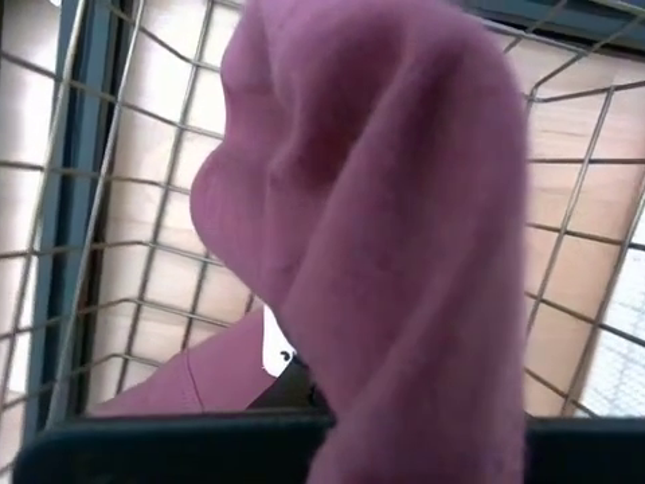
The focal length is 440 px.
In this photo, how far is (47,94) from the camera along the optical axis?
0.645ft

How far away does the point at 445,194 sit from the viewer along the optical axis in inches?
2.44

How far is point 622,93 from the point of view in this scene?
20.6 cm

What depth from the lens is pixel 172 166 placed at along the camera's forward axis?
0.204 meters

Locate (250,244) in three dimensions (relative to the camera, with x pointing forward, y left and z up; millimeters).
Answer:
(92, 15, 0)

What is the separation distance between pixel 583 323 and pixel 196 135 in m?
0.211

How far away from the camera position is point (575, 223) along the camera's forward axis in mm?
213

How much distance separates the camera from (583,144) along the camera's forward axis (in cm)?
20.9

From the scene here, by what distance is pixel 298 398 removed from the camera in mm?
62

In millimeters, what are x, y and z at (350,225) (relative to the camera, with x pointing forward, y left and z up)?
(67, -4, 3)

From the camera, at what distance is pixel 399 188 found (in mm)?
64

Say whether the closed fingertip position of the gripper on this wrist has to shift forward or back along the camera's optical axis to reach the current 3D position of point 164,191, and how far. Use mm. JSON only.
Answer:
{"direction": "forward", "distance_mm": 96}

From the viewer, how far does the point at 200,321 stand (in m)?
0.215

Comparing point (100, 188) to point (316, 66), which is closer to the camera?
point (316, 66)

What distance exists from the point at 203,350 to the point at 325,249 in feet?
0.366

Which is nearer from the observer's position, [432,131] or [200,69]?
[432,131]

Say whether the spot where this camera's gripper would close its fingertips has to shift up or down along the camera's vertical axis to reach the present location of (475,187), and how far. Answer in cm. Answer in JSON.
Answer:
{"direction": "up", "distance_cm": 2.8}

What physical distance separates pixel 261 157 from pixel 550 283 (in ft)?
0.599

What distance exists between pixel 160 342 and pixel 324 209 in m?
0.173

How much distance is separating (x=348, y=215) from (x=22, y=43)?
0.678 ft

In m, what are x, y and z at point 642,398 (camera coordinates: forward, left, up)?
(0.191, -0.140, -0.069)

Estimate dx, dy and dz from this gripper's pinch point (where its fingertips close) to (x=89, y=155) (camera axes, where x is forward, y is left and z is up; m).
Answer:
(0.076, 0.109, 0.058)

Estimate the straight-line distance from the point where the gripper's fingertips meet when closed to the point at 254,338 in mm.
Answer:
61

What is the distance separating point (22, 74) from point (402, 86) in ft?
0.677

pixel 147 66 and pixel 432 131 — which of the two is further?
pixel 147 66
